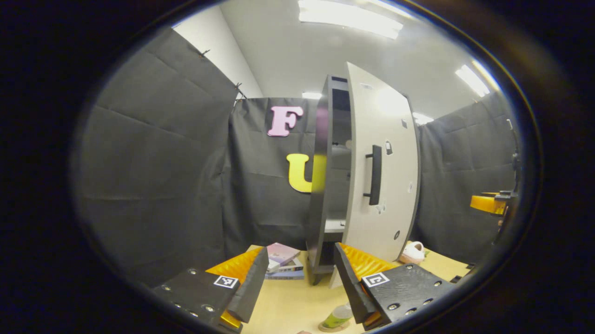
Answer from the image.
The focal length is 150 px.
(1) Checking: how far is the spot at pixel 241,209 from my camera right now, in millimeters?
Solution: 1058
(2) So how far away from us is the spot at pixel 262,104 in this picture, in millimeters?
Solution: 1324
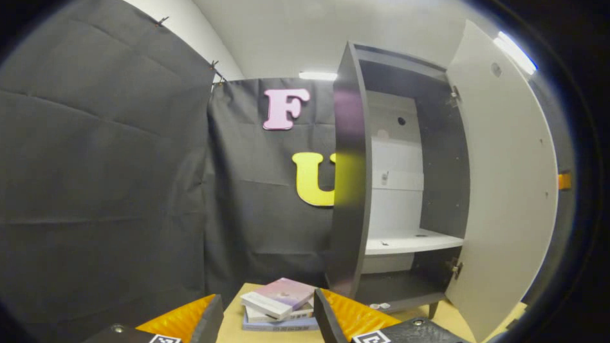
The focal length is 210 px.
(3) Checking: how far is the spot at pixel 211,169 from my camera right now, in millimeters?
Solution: 1092
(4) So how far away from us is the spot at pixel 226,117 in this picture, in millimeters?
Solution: 1214
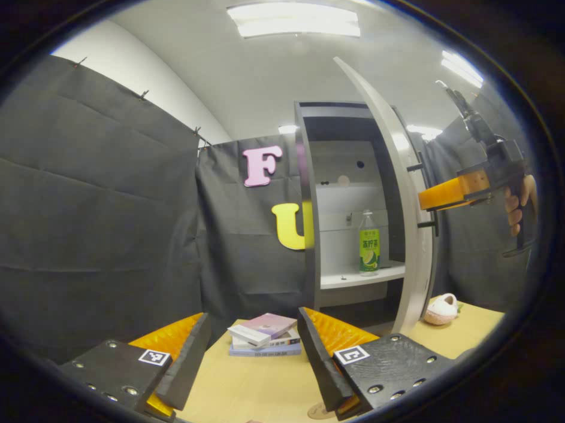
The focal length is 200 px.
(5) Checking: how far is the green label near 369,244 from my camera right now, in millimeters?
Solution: 538
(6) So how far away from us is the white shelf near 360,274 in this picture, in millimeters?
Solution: 551
